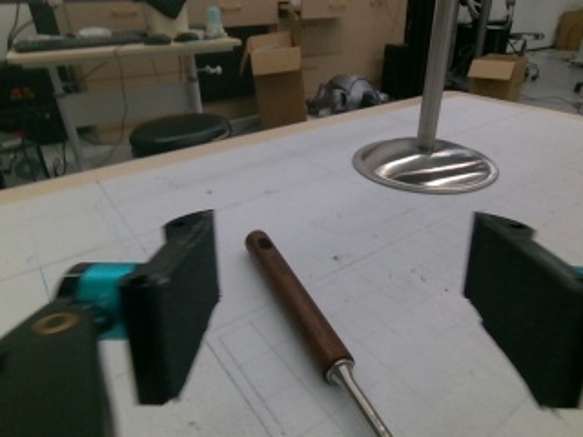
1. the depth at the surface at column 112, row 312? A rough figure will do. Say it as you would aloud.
Seven centimetres
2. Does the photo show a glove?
No
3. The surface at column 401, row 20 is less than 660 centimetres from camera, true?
Yes
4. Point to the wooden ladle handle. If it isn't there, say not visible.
column 297, row 304
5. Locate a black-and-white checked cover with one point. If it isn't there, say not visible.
not visible
